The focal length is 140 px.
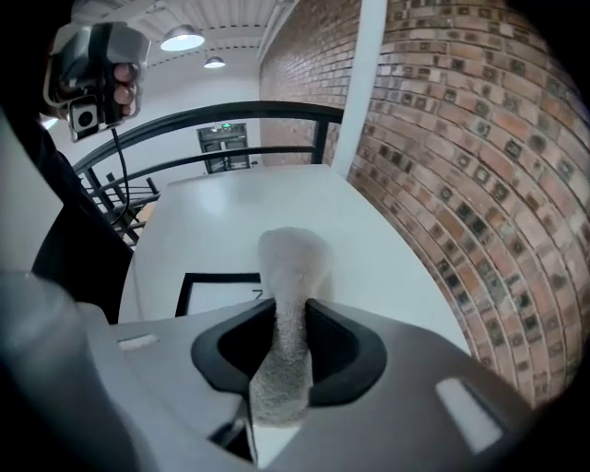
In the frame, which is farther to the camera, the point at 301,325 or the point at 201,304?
the point at 201,304

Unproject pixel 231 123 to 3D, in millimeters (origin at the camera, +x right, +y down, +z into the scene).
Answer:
(-1948, -3360, 3435)

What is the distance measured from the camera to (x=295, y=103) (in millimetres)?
490

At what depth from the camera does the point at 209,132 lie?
3.426 m

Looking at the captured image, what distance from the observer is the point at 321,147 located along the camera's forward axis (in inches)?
27.66

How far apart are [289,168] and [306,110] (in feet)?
1.186

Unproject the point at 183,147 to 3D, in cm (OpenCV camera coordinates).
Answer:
(-326.7, -251.8, 305.3)

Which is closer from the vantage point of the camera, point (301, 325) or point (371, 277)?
point (301, 325)

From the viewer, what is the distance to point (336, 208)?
1.060ft

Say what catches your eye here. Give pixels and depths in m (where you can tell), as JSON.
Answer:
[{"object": "cloth", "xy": [288, 268], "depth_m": 0.115}, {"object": "brick wall", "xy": [461, 183]}]

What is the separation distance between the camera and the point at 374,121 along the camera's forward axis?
49.6cm

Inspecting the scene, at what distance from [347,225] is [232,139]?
5.091 metres

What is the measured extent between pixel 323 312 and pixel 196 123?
765mm

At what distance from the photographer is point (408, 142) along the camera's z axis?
15.23 inches

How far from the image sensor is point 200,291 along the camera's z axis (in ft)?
0.557

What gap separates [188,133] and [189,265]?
5.125 m

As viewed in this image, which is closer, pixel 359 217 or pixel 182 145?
pixel 359 217

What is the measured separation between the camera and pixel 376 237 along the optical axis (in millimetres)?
273
